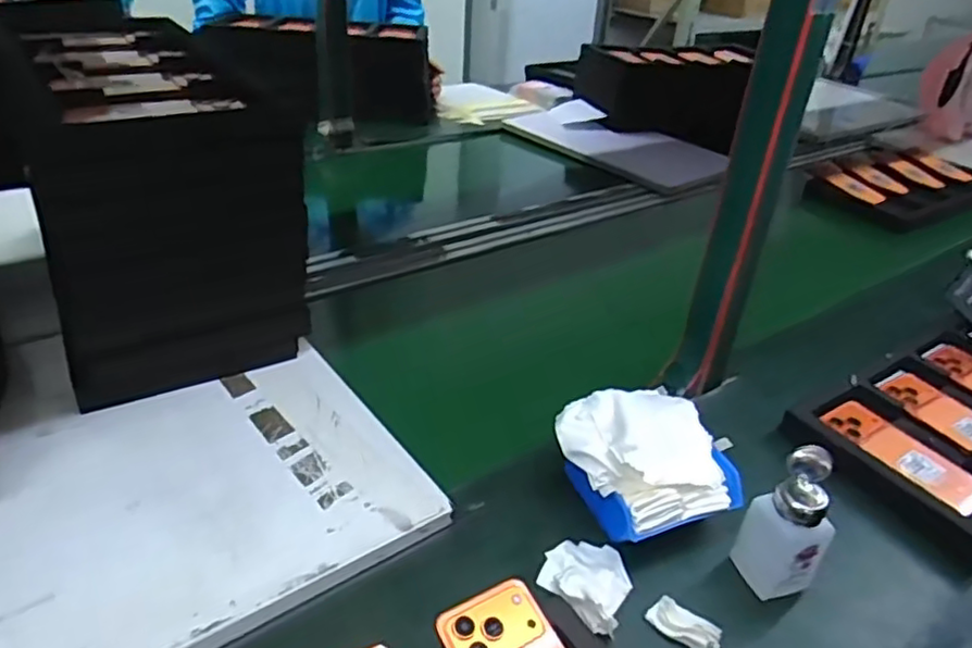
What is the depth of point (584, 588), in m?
0.571
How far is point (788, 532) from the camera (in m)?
0.549
